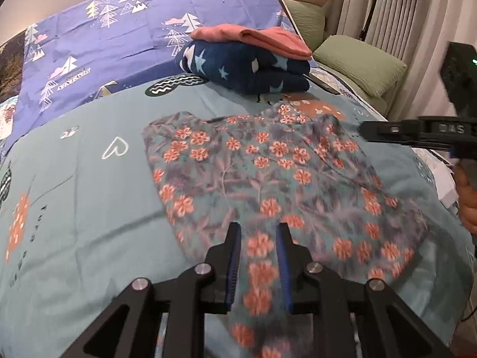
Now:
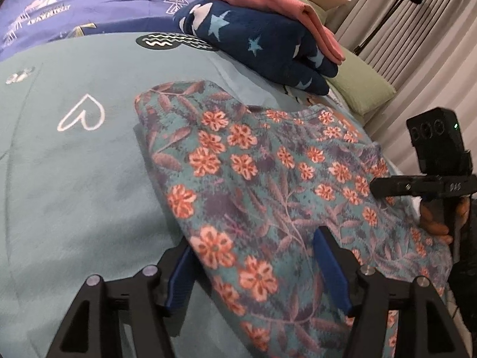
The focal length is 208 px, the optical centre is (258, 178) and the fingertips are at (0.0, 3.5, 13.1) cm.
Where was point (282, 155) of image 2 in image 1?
[230, 143]
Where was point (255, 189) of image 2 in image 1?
[203, 165]
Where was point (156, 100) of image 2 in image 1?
[151, 130]
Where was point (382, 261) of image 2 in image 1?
[310, 211]
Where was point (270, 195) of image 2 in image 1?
[214, 167]
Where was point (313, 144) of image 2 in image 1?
[261, 130]
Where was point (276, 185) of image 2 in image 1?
[220, 161]
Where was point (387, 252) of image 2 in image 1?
[319, 205]
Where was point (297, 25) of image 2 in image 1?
[246, 46]
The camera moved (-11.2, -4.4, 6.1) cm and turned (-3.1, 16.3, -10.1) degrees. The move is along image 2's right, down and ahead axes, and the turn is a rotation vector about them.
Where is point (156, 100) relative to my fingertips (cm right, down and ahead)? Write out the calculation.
Same point in image 1: (151, 130)
Lens distortion: too large to triangulate
Estimated depth ~ 12.0 cm
Right of the camera ~ -6.8 cm
Down from the camera ~ -5.2 cm
Offset = (right, down, depth) - fingertips = (-6.8, -5.2, 12.0) - (0.0, 3.5, 13.1) = (-6.8, -8.7, -1.1) cm
If I closed now, would that point be between the fingertips? no
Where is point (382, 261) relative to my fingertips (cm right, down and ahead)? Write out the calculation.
Same point in image 1: (310, 211)
Lens distortion: too large to triangulate
Estimated depth ~ 12.8 cm
Right of the camera ~ 9.5 cm
Down from the camera ~ 6.3 cm
Offset = (right, down, depth) - fingertips = (9.5, 6.3, 12.8) - (0.0, 3.5, 13.1) = (9.5, 2.8, -0.3) cm
If I closed now, would that point be between the fingertips? no
